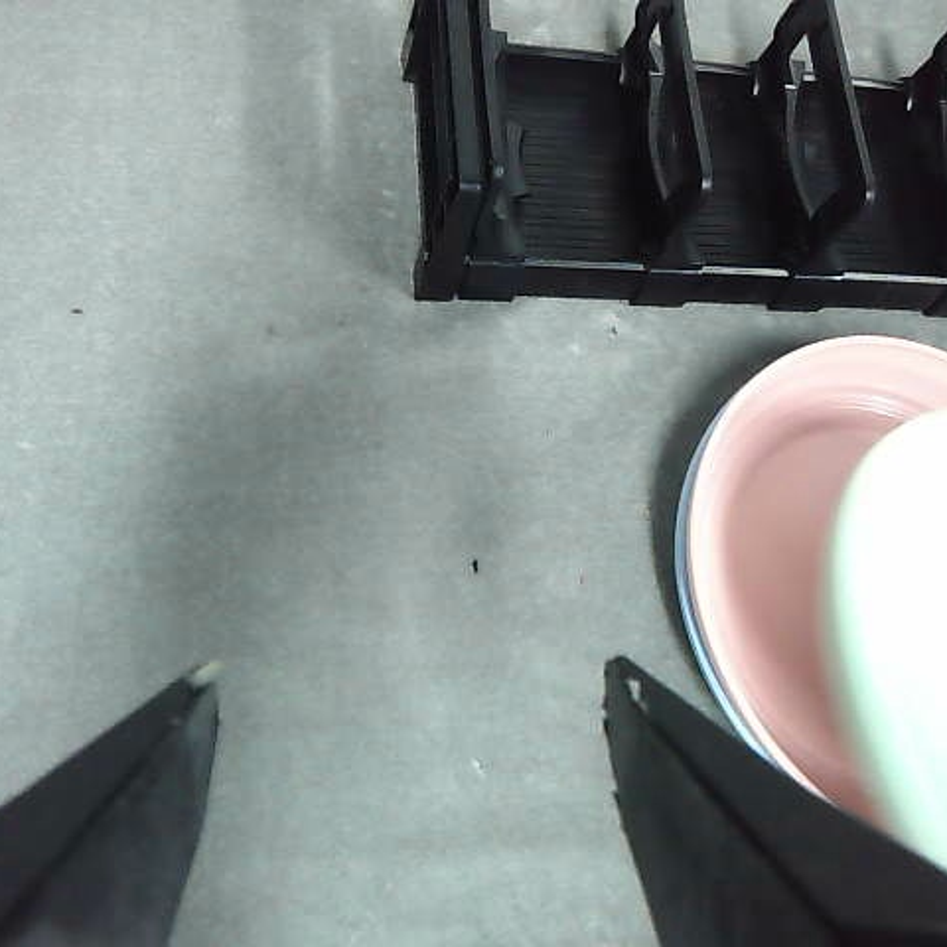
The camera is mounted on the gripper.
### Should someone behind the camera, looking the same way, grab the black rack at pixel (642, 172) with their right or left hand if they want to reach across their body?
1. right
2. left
2

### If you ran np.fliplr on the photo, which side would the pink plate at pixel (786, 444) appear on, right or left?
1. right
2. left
2

